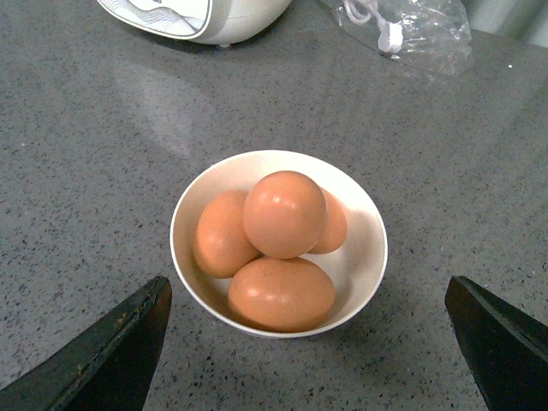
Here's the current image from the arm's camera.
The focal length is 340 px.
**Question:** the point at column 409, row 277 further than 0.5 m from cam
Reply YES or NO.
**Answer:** NO.

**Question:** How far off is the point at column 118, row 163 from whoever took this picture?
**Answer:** It's about 26.6 cm away.

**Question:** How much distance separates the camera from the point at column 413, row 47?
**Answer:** Depth: 38.9 cm.

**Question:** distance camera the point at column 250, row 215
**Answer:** About 16.5 cm from the camera.

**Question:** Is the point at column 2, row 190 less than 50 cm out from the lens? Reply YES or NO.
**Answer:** YES.

